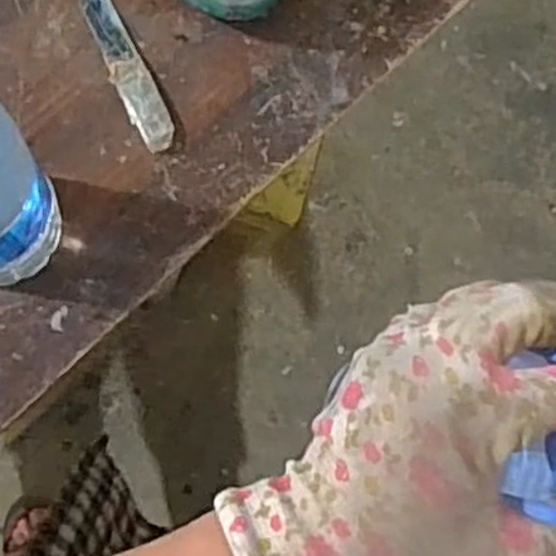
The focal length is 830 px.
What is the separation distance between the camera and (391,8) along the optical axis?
48.6cm

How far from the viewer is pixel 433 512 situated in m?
0.29

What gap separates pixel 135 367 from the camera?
1218 mm

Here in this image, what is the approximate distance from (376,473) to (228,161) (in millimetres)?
216

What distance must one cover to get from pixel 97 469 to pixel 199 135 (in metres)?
0.38

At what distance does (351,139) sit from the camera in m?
1.30

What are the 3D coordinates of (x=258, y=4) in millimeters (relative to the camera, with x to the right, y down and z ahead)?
(-10, -146, 430)

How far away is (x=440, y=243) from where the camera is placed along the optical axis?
1.32m

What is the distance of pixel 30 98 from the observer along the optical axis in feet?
1.44

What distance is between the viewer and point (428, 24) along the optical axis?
1.606ft

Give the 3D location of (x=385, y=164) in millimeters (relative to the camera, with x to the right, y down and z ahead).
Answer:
(165, -181, 1311)

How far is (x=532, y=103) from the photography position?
1347 millimetres

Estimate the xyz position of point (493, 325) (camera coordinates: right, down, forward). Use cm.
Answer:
(7.4, 1.5, 30.6)

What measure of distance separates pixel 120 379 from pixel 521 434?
973 millimetres

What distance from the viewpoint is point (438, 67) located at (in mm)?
1346

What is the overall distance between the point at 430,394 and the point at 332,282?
3.218ft
